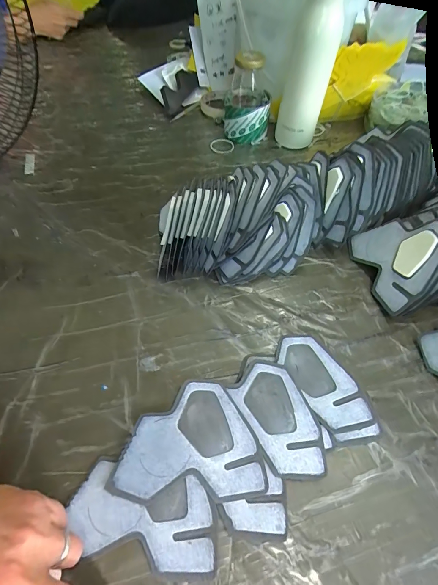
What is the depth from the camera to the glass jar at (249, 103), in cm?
54.2
